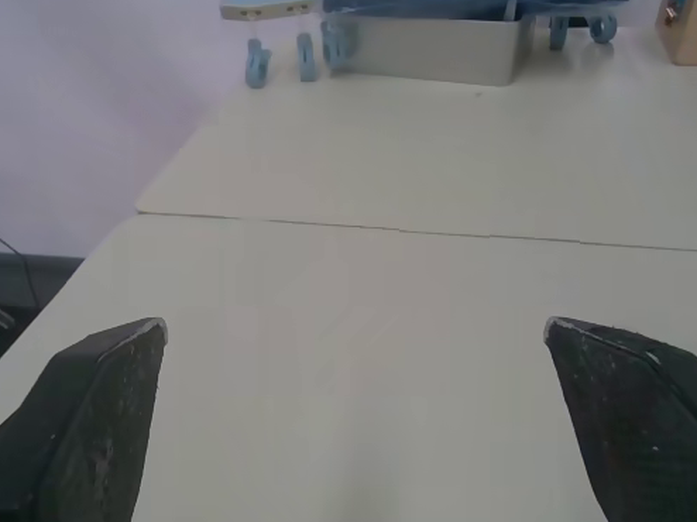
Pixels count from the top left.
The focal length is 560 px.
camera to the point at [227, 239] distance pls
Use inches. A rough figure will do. Its depth is about 14in.
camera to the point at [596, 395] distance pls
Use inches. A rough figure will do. Its depth is about 3in.
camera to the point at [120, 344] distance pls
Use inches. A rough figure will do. Its depth is about 3in.
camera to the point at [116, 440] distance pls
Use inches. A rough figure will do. Its depth is about 3in.
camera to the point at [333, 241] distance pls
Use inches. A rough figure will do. Its depth is about 14in.
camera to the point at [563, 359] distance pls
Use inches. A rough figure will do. Its depth is about 4in.
